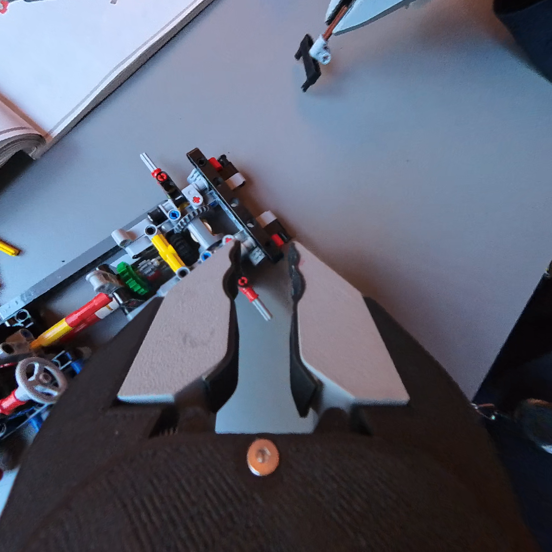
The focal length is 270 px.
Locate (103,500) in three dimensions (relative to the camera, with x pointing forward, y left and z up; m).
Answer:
(0.044, 0.029, -0.037)

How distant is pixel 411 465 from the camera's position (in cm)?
5.1

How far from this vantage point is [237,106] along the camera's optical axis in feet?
0.659

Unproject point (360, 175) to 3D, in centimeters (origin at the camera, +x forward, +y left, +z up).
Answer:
(20.4, -6.3, 7.6)

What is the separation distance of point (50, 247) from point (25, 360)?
81mm

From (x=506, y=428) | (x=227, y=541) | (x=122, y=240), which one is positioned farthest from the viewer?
(x=506, y=428)

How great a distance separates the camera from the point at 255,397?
17.1 cm

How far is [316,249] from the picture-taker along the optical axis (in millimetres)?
191

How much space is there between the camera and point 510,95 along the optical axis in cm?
23.0

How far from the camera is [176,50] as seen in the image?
202 mm

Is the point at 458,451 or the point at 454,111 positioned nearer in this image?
the point at 458,451

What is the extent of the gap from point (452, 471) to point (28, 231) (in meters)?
0.237

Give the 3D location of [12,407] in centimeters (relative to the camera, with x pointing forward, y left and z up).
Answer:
(11.8, 11.9, -5.9)

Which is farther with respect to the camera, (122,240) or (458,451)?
(122,240)

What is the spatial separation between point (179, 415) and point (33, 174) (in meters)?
0.207

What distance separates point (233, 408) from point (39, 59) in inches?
10.98

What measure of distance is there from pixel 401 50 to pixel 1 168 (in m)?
0.318

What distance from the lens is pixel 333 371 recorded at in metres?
0.071

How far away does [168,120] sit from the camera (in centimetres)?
19.3

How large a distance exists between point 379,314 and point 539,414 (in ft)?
0.570

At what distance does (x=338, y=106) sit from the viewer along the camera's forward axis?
8.30 inches

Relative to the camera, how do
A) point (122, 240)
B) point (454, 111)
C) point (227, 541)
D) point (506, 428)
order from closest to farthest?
1. point (227, 541)
2. point (122, 240)
3. point (506, 428)
4. point (454, 111)

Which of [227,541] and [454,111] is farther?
[454,111]
